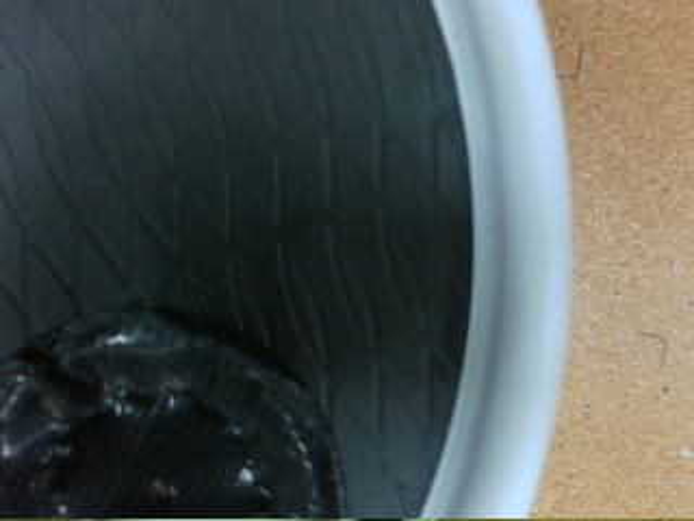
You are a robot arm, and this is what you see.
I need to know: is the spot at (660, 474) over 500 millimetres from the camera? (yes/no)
No

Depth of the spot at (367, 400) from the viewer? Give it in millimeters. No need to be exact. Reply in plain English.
The depth is 126 millimetres.

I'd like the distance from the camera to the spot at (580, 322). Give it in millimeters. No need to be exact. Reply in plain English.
It's 307 millimetres away.

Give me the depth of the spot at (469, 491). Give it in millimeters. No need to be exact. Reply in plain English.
Estimated at 119 millimetres.

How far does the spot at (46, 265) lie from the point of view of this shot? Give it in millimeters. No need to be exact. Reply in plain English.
I'd say 126 millimetres.

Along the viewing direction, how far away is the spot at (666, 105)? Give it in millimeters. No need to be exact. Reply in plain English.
Maybe 307 millimetres.

